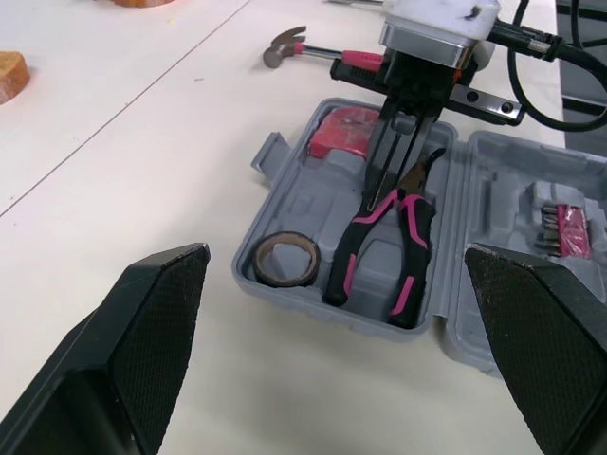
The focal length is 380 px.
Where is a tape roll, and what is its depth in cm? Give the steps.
Position in the image: (285, 237)
Endpoints: (253, 259), (320, 259)
Apparent span = 320 − 253 = 67 px
Physical span ≈ 4.1 cm
Distance = focal length × physical span / apparent span = 380 × 4.1 / 67 = 23.3 cm
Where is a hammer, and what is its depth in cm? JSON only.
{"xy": [287, 45], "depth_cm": 40.3}
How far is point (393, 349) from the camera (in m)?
0.209
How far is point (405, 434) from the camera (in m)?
0.183
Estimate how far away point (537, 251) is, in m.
0.249
